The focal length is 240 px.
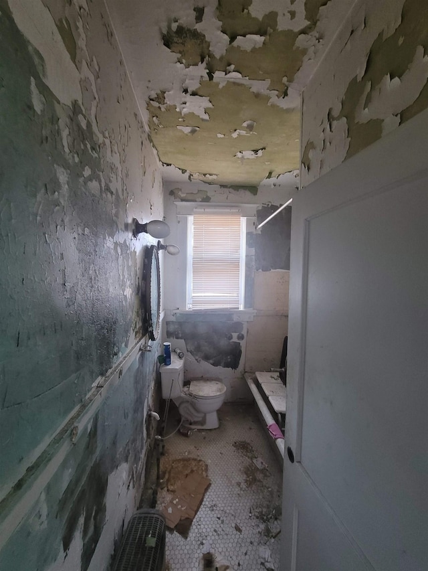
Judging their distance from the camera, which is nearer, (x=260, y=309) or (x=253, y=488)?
(x=253, y=488)

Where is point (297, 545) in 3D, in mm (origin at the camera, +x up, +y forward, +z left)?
(-969, 887, -312)

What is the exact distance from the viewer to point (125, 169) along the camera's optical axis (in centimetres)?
105

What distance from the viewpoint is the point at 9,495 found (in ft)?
1.29

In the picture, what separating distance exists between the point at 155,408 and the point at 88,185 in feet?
6.04

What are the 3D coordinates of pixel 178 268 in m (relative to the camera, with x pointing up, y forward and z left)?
(0.18, 2.50, 0.38)

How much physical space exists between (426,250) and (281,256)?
2136mm

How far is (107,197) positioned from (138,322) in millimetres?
696

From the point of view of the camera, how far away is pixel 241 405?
256 centimetres

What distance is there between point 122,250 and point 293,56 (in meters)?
1.02

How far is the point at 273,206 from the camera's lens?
2.52 meters

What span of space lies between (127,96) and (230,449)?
2391mm

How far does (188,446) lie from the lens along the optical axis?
1.96 meters

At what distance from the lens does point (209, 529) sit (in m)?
1.35

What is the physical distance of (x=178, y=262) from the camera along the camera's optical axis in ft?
8.20

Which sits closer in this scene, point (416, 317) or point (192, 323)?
point (416, 317)

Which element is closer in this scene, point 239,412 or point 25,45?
point 25,45

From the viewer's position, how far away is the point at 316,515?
0.78 m

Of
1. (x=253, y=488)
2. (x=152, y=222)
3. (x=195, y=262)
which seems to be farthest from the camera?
(x=195, y=262)

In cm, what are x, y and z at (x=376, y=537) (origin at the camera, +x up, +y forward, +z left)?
(-60, 56, -38)

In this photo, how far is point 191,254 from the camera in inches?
99.6

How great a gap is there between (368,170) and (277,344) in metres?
2.21

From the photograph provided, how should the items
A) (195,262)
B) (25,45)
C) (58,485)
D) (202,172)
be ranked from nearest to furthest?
1. (25,45)
2. (58,485)
3. (202,172)
4. (195,262)
